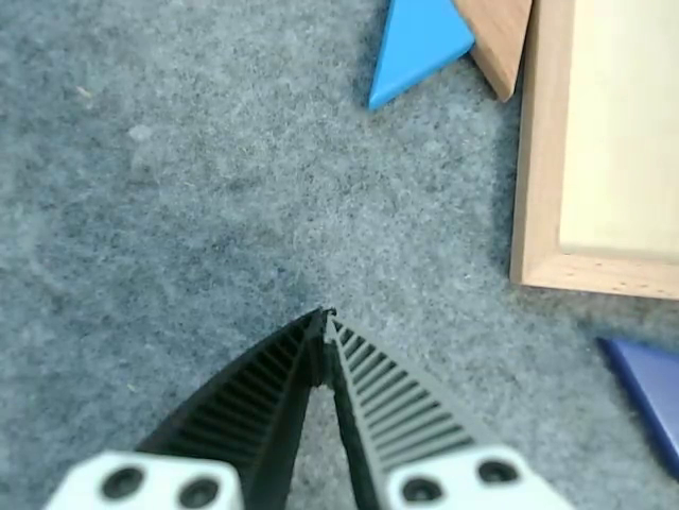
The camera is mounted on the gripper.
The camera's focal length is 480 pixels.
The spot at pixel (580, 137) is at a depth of 14 centimetres.
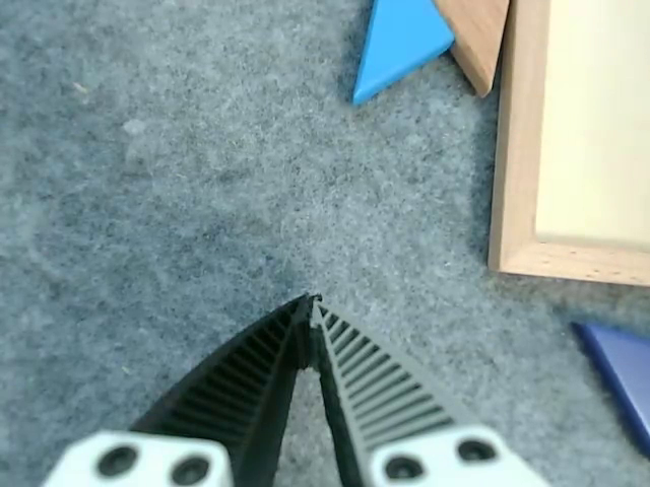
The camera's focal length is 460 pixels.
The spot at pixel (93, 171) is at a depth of 13 centimetres.
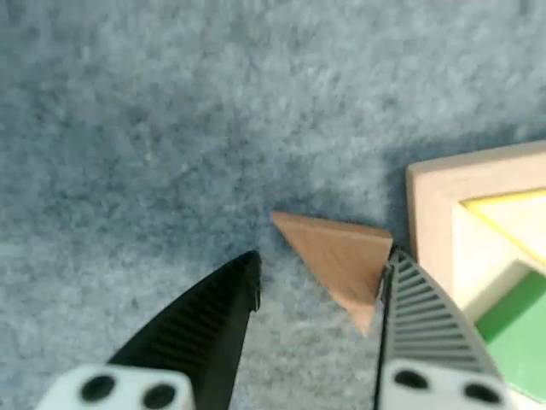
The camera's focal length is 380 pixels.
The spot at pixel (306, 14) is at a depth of 9 centimetres.
